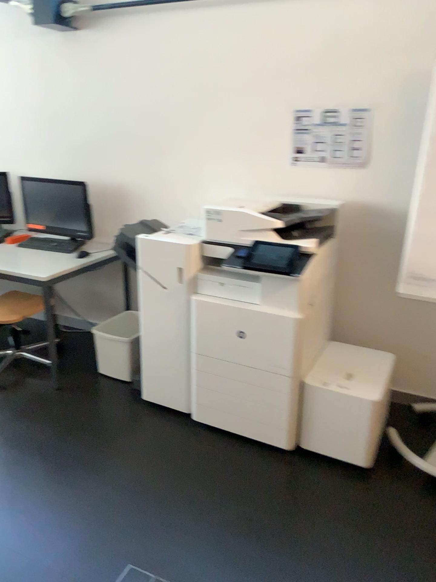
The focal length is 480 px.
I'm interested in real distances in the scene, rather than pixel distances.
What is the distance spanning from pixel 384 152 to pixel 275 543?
6.31ft

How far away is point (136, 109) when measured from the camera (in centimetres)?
311

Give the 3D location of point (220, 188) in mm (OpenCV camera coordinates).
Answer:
(20, -595, 2992)

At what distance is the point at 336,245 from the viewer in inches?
93.0

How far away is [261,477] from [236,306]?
0.81 meters

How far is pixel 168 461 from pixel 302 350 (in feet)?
2.84

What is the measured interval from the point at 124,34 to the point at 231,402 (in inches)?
91.1

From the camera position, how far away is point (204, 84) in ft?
9.36

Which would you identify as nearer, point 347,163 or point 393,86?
point 393,86

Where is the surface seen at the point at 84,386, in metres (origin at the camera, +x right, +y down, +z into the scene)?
(-0.83, 0.64, 3.01)

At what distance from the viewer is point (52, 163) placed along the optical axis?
3.58 metres

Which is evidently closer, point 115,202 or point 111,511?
point 111,511

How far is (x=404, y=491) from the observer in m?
2.19

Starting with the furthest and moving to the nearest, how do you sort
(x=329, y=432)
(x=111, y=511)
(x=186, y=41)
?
1. (x=186, y=41)
2. (x=329, y=432)
3. (x=111, y=511)

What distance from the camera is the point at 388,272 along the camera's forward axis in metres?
2.68

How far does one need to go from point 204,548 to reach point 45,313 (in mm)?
1878

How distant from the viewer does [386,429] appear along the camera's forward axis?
2475mm

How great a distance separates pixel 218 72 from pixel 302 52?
0.51 metres

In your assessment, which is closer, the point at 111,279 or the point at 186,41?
the point at 186,41

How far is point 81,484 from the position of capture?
2.20 meters

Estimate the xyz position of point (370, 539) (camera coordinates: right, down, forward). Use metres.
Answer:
(0.62, 1.02, 1.94)

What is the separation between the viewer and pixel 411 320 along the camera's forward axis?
8.81 feet

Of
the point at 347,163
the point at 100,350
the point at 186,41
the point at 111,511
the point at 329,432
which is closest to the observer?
the point at 111,511
